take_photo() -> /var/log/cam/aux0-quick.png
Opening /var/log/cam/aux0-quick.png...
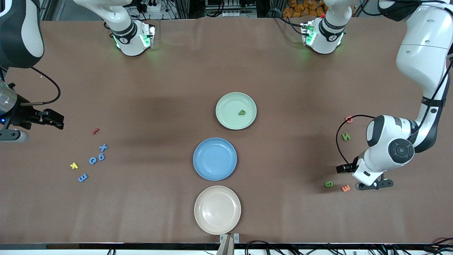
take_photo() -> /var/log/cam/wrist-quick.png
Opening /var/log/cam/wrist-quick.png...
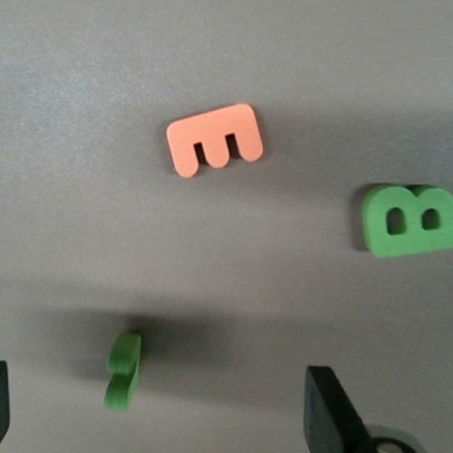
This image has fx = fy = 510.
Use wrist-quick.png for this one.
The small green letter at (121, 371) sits 18 millimeters from the gripper's fingertips.
